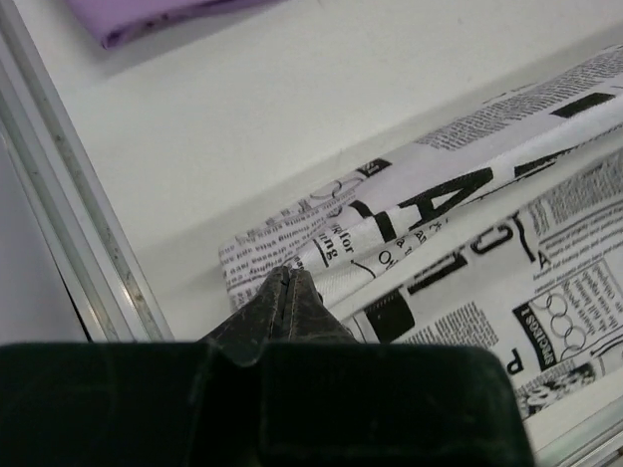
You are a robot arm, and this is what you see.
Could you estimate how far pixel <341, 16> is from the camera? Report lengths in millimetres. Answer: 318 mm
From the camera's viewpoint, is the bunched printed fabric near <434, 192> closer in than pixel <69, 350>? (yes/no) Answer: no
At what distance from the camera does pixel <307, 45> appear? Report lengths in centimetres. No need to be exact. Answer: 31 cm
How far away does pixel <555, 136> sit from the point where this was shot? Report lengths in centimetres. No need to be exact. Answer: 16 cm
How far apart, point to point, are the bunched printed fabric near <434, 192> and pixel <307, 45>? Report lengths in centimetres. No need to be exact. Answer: 21 cm
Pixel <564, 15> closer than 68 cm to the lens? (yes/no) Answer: yes
